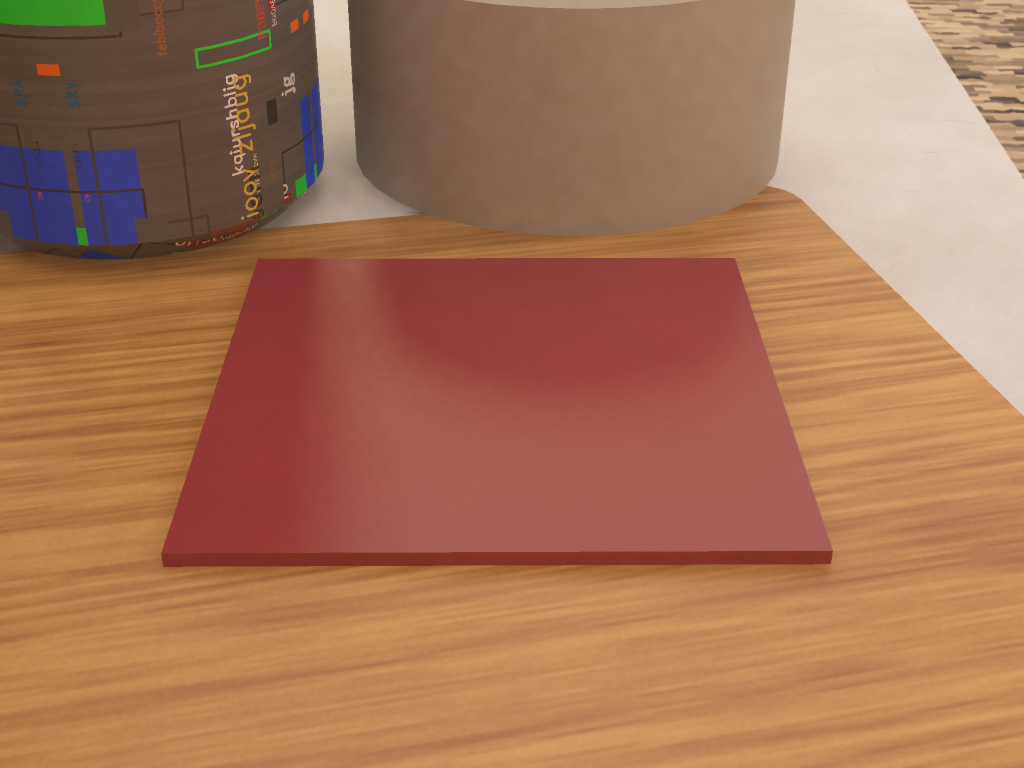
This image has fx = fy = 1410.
Input: Tell me whether the tile at (496, 420) is closer to the camera than the spot at pixel (98, 116).
Output: Yes.
Input: How far is the spot at pixel (98, 116) from the tile at (496, 420)? Round it. Say it as you would aloud.
Output: Ten centimetres.
Input: Would you say the spot at pixel (437, 258) lies more than 50 centimetres from where the camera is?
Output: No.
Input: depth from camera for the spot at pixel (546, 185)
Round it. Say it as you would aloud.
Output: Twenty-nine centimetres.
Input: How far does the camera sit from the spot at pixel (297, 502)? Round it. Say it as you would aloud.
Output: Twenty-one centimetres.
